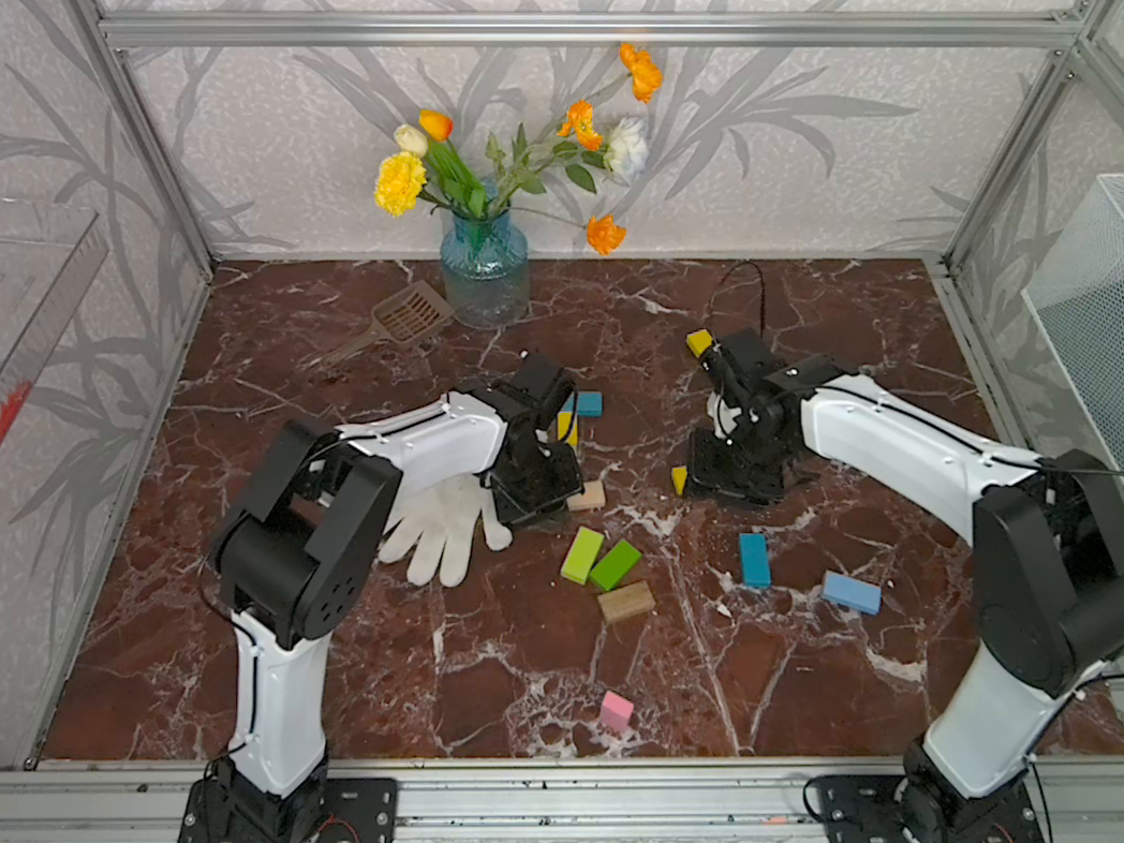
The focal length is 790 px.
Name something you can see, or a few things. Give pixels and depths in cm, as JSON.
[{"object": "pink block", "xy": [616, 710], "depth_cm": 76.8}, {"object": "blue glass vase", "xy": [488, 291], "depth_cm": 106.5}, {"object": "dark green block", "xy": [614, 568], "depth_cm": 90.7}, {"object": "dark wood block", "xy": [633, 600], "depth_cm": 88.2}, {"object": "lime green block", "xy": [586, 545], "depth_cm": 92.5}]
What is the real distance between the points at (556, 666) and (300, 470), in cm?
44.8
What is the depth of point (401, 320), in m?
1.160
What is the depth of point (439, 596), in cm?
89.7
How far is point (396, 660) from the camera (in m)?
0.854
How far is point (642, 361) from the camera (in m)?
1.113
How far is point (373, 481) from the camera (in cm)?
52.0
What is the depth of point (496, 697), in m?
0.827
